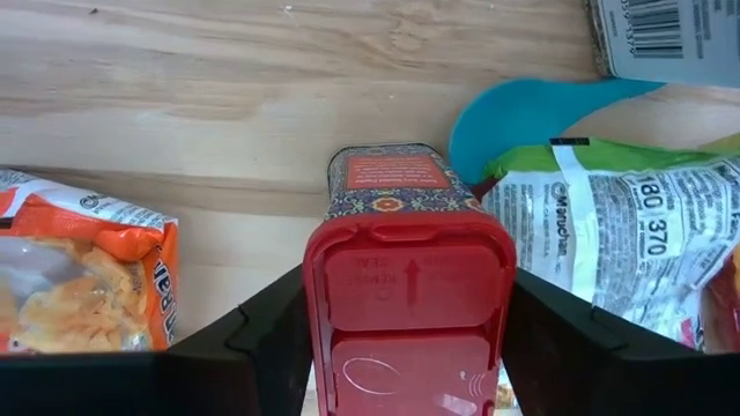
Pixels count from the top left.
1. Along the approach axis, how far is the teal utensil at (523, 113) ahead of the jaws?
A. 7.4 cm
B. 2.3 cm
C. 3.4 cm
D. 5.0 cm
D.
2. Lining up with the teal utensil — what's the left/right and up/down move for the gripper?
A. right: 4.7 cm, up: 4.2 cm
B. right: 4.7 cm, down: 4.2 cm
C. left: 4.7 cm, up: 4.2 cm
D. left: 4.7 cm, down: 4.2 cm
A.
